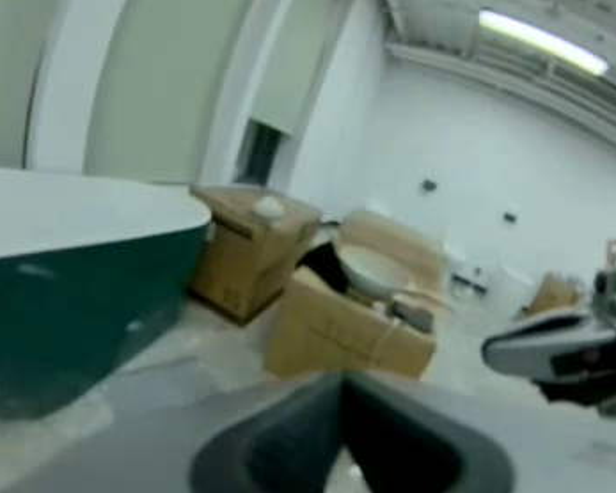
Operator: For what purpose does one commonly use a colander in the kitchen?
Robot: A colander is commonly used to drain water from foods such as pasta or washed vegetables.
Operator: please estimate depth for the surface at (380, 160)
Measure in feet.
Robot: 10.8 ft
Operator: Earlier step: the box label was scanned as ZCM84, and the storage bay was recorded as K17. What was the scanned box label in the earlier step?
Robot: The scanned box label was ZCM84.
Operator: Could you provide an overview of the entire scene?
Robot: The scene is an indoor space with white walls, pale panels on the left, and a lit strip light beneath exposed pipes or beams on the ceiling. Cardboard boxes stand on the floor near the centre, one of them open and holding assorted items. A dark green object with a white top occupies the left side, and dark gripper parts appear at the bottom.
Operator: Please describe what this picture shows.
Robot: The picture shows a tilted, somewhat blurry view of a white-walled room containing cardboard boxes, a dark green object with a white top, and dark gripper parts at the lower edge.
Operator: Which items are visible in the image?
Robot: Visible items include cardboard boxes, a pale round bowl-like object, a dark green object with a white top, a ceiling light, and grey and black gripper parts.
